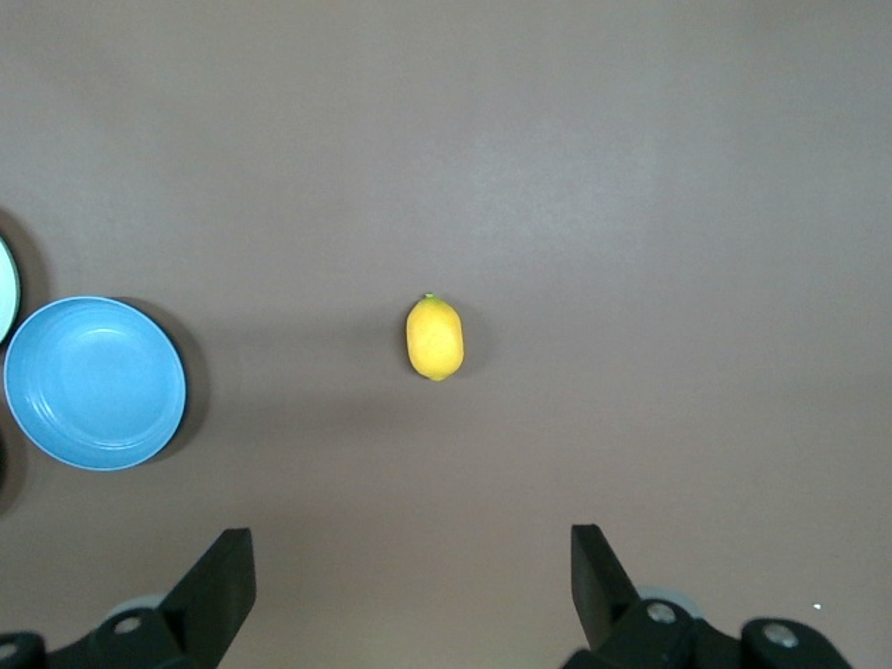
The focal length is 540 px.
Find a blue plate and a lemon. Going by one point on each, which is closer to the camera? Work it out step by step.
Blue plate: at (94, 377), depth ≈ 60.9 cm
Lemon: at (435, 340), depth ≈ 55.1 cm
Compare the depths: 55.1 < 60.9
Closer: lemon
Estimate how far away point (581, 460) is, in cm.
63.3
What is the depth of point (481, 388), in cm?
61.9
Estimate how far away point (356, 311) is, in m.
0.605
